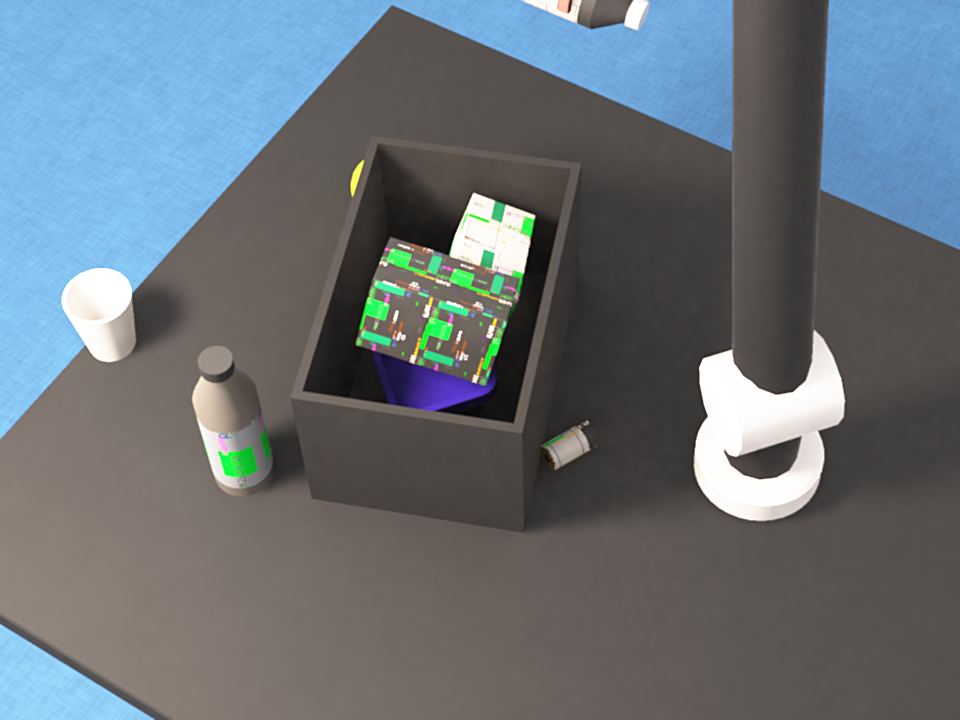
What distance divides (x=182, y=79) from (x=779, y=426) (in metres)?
1.681

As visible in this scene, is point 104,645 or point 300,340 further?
point 300,340

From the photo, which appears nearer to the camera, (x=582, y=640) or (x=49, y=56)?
(x=582, y=640)

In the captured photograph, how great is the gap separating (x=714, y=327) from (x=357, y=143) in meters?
0.438

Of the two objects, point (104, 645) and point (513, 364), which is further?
point (513, 364)

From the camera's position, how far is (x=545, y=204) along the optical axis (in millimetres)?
1699

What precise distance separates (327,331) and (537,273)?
29.2cm

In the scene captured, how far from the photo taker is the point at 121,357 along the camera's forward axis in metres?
1.749

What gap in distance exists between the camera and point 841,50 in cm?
292.7

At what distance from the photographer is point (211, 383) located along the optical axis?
5.027ft

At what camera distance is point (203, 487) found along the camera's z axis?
1.665m

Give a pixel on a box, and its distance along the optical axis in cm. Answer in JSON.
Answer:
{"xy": [437, 311], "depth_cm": 153.7}

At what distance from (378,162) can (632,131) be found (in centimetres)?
33.8

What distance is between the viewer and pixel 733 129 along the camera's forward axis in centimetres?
135.5

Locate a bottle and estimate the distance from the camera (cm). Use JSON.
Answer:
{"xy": [232, 424], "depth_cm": 155.8}

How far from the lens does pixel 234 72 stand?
2940 millimetres

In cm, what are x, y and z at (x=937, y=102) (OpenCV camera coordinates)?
(73.2, -41.2, 285.6)

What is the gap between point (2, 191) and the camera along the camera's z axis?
280.9 cm

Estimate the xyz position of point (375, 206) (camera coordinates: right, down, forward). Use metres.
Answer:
(-0.100, -0.147, 1.704)
